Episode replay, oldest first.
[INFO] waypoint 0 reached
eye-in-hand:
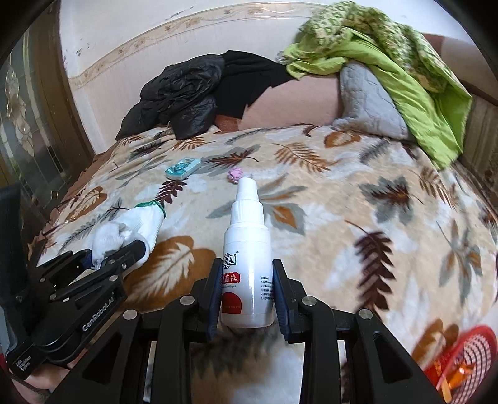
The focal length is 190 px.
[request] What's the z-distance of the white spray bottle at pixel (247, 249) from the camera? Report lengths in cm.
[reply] 10.4
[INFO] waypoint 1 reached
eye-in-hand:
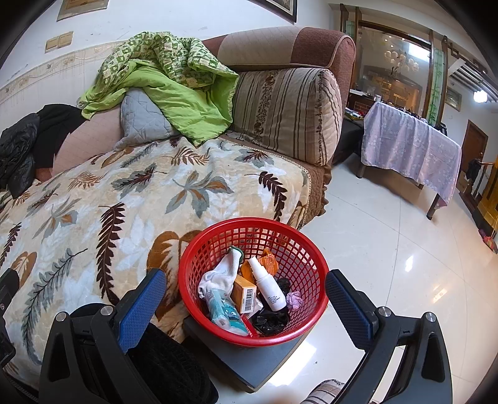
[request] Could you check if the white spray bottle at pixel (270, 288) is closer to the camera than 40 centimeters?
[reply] Yes.
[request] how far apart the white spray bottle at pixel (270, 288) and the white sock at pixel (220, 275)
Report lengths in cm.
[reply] 8.1
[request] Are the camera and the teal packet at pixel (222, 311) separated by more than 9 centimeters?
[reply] Yes.
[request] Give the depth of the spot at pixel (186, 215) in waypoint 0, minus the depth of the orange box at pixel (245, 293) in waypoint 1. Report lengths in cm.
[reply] 4.9
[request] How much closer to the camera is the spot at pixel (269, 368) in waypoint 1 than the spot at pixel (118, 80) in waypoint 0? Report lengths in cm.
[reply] 41.8
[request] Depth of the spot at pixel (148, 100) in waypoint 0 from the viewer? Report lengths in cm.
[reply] 60.0
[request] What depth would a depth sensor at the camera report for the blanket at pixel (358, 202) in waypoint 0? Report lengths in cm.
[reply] 27.6
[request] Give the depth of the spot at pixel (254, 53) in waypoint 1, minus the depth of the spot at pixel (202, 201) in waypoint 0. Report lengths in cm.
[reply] 24.0
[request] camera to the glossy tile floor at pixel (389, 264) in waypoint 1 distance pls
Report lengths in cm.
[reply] 77.9
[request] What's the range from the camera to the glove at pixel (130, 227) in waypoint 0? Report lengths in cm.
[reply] 17.0
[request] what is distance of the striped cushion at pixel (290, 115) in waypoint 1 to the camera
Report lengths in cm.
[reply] 54.9
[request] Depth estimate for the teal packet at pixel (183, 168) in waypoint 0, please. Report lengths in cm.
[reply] 39.7
